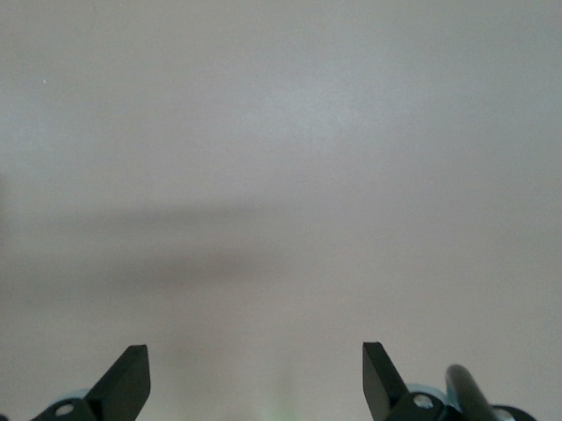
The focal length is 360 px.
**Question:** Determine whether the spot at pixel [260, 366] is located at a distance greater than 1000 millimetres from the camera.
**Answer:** No.

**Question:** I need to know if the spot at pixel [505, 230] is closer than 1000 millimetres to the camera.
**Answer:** Yes.

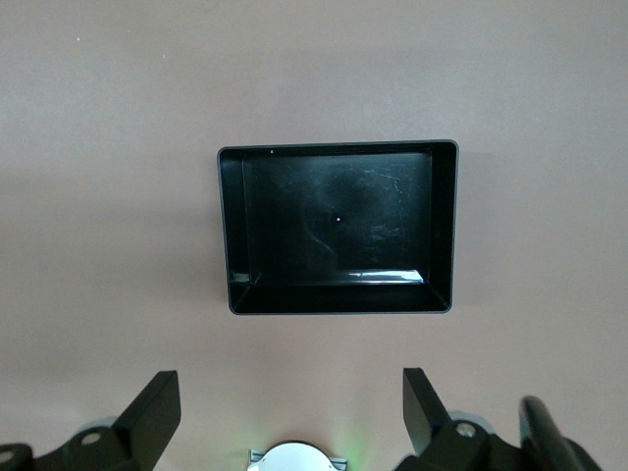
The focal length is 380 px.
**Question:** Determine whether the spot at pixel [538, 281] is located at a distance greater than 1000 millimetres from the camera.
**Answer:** No.

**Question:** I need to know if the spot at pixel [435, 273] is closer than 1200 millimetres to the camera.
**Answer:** Yes.

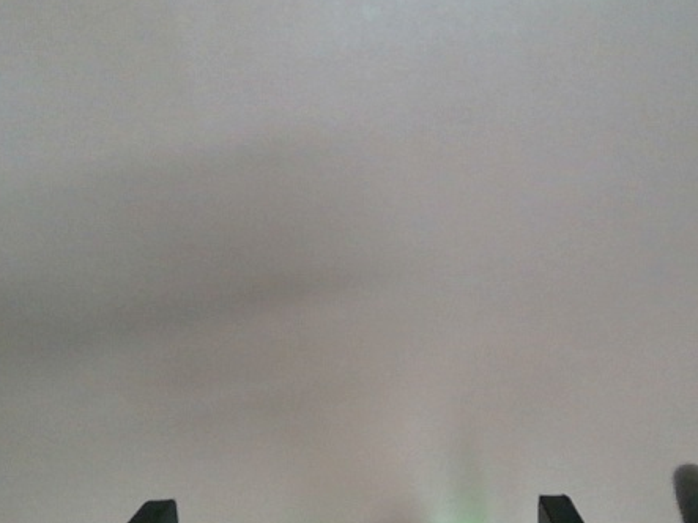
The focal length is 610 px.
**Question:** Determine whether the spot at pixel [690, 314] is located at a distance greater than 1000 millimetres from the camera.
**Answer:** No.

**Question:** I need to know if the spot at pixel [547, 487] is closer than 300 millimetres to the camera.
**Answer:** No.

